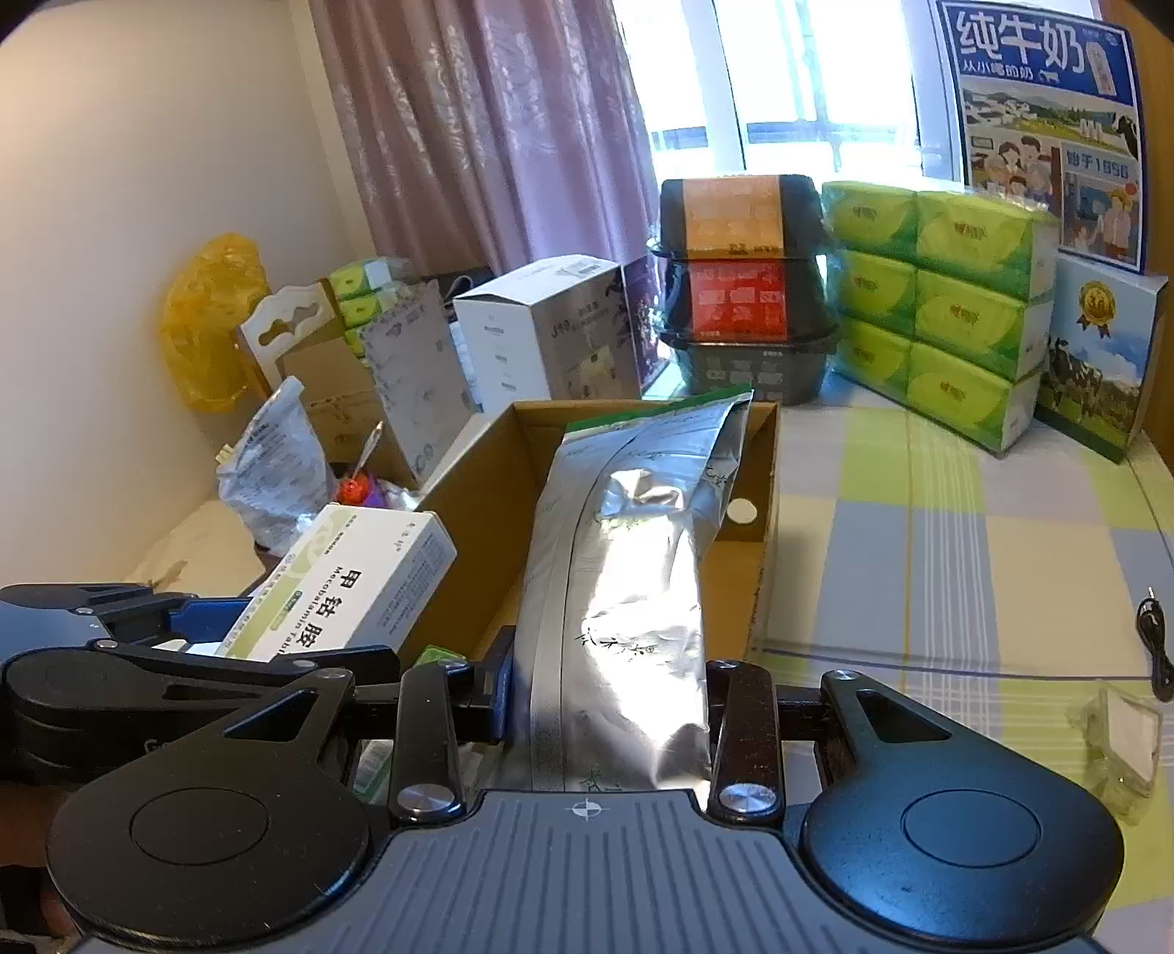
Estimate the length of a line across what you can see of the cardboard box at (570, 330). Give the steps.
Actual span ~ 18.0 cm
Opposite edges: (467, 345), (629, 322)
Apparent span = sqrt((629 - 467)**2 + (345 - 322)**2) = 164 px
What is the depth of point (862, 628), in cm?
34.9
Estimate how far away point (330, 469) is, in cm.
111.6
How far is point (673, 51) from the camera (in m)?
1.17
